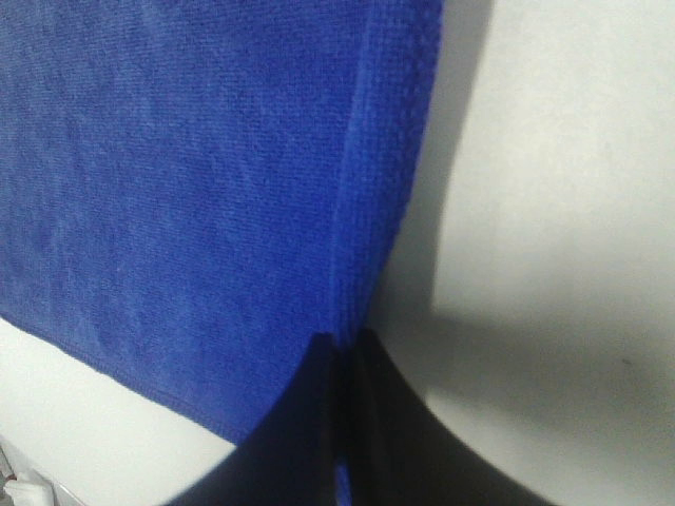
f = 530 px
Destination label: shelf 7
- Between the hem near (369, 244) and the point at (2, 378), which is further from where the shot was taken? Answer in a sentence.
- My answer is the point at (2, 378).
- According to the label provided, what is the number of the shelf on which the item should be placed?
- The item should be placed on shelf number 7.
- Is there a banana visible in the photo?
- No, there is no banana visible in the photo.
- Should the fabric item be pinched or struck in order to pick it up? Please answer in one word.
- Pinched
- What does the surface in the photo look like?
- The surface is pale, plain and off-white or light grey.
